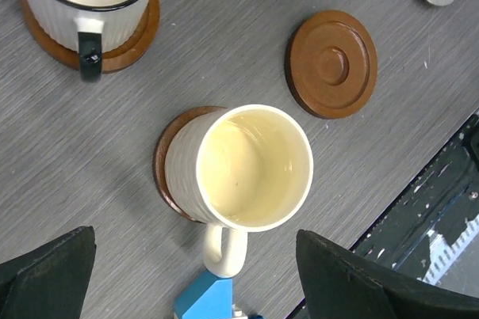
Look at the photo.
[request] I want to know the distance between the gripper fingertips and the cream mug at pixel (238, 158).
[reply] about 18 centimetres
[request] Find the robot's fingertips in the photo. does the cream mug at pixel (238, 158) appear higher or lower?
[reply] higher
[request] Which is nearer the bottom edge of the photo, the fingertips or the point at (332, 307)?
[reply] the point at (332, 307)
